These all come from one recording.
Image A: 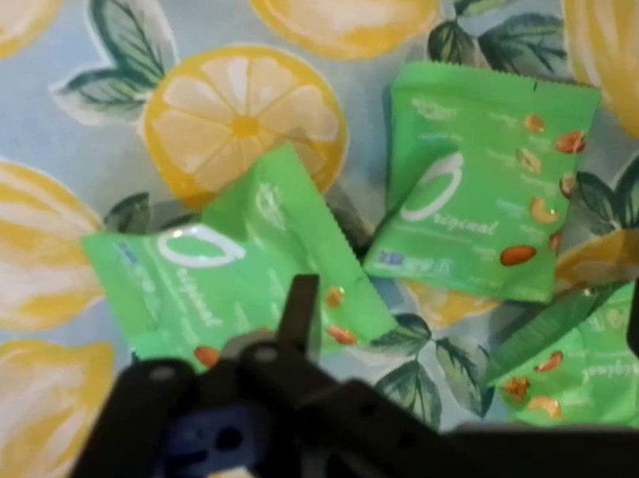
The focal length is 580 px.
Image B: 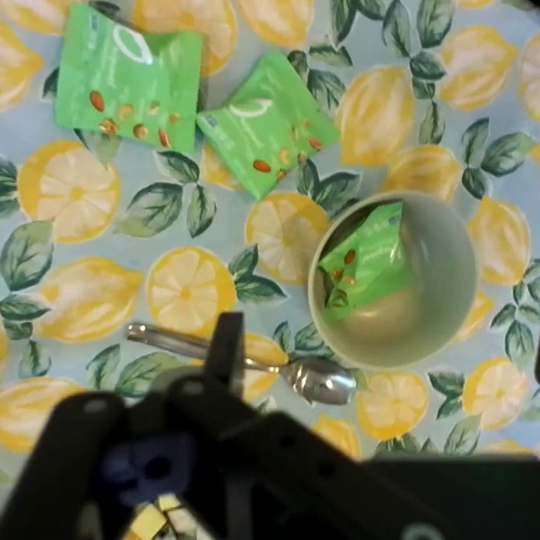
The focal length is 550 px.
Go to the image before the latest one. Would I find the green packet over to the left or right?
Right
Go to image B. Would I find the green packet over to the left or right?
Left
